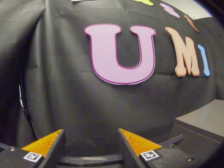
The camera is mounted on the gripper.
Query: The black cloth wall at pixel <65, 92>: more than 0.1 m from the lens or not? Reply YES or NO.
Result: YES.
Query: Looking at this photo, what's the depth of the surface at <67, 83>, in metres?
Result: 0.350 m from the camera.
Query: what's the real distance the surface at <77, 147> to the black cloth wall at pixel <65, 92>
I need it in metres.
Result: Roughly 0.305 m in a straight line.
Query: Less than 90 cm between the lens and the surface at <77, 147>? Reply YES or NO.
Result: YES.
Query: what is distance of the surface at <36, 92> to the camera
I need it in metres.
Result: 0.292 m, roughly.
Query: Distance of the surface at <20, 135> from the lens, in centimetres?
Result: The surface at <20, 135> sits about 21.2 cm away.
